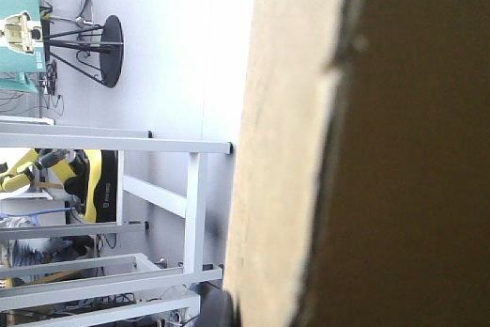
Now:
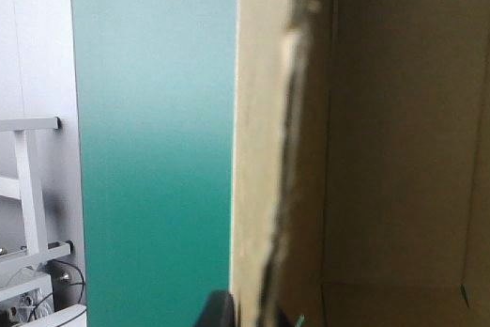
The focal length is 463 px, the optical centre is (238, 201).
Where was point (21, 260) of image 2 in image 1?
[177, 277]
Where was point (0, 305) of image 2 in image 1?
[152, 316]
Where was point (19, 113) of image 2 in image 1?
[197, 135]
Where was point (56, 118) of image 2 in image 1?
[229, 144]
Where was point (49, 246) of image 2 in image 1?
[203, 268]
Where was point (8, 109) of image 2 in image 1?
[189, 130]
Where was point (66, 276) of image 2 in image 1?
hidden
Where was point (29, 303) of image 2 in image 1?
[177, 320]
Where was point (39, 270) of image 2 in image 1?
[191, 289]
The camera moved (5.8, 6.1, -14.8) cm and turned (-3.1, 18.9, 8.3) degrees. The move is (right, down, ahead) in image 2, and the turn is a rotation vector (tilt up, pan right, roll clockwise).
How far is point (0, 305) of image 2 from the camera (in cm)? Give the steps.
In image 1: (152, 316)
Lens distortion: small
Without the rotation = (152, 316) rotated by (3.1, -18.9, -8.3) degrees = (-1, 326)
Parallax in y = 326 - 305 = 21 px
Pixels from centre = 326 - 201 = 125 px
Depth = (focal length * move down - pixels from centre * move ahead) / parallax = (463 * 6.1 - 125 * (-14.8)) / 21 = (2824.3 - (-1850)) / 21 = 4674.3 / 21 = 222.6 cm
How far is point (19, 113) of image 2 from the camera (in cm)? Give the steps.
In image 1: (197, 135)
Lens distortion: small
Without the rotation = (197, 135) rotated by (3.1, -18.9, -8.3) degrees = (19, 121)
Parallax in y = 121 - 113 = 8 px, too small to triangulate
Depth by eye ~ 237.1 cm
